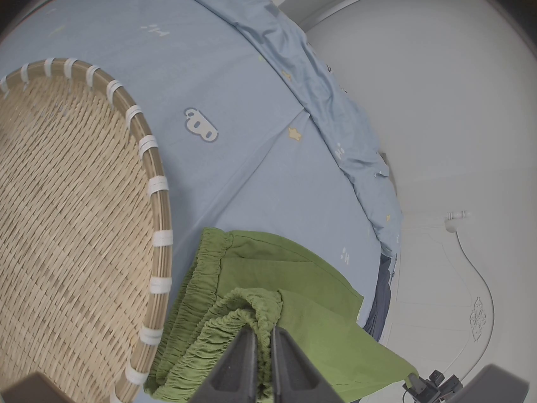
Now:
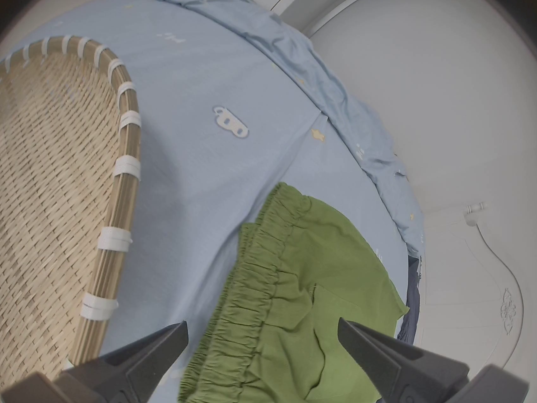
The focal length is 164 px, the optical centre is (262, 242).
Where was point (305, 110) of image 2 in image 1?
[285, 107]
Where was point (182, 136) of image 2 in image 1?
hidden
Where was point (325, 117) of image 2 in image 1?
[307, 115]
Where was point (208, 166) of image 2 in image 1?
[173, 173]
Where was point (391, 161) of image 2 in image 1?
[372, 162]
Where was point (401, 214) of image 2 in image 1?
[377, 214]
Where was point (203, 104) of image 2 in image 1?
[174, 108]
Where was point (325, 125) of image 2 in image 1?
[305, 123]
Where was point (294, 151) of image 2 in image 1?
[264, 153]
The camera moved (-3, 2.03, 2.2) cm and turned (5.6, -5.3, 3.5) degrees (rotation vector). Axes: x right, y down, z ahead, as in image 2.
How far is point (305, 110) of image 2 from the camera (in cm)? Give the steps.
In image 1: (285, 107)
Lens distortion: too large to triangulate
Depth by eye ≈ 27.2 cm
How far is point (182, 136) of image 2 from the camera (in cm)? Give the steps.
In image 1: hidden, so can't triangulate
Depth by eye ≈ 13.1 cm
